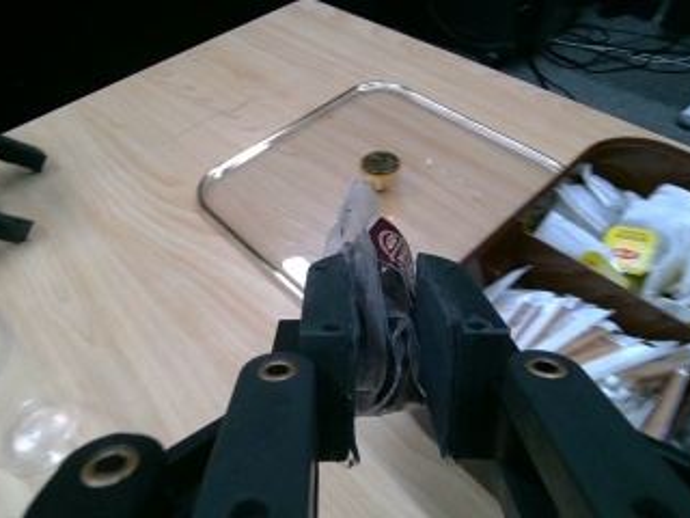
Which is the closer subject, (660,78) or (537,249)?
(537,249)

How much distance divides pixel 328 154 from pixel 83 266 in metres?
0.230

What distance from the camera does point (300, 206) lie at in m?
0.395

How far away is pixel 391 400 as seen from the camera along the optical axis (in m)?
0.099

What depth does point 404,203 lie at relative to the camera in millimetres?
390

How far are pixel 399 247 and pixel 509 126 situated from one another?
38.5 centimetres

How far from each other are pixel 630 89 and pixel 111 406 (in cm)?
188.9

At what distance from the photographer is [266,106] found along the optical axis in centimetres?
49.6

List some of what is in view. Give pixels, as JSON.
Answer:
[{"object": "sachet", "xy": [376, 309]}]

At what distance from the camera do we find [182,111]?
1.645ft

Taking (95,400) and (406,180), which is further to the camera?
(406,180)

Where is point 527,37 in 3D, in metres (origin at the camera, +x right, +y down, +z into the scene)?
(0.640, -0.777, 1.641)

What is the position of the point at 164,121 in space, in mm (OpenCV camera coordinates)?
(-189, -144, 489)

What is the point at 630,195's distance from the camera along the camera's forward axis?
333 millimetres

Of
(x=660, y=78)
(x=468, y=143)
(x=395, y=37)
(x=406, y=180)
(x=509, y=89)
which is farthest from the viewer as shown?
(x=660, y=78)

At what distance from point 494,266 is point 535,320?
0.136ft

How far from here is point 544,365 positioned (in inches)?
2.83

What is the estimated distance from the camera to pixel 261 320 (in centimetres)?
32.6
